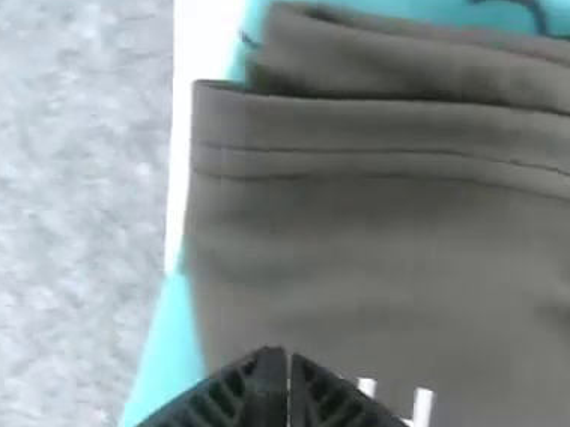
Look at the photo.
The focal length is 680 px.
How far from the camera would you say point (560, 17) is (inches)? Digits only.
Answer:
6.0
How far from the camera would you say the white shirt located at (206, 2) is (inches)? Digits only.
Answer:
7.1
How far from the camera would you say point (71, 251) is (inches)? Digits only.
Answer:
7.8
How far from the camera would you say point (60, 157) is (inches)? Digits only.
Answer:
7.7
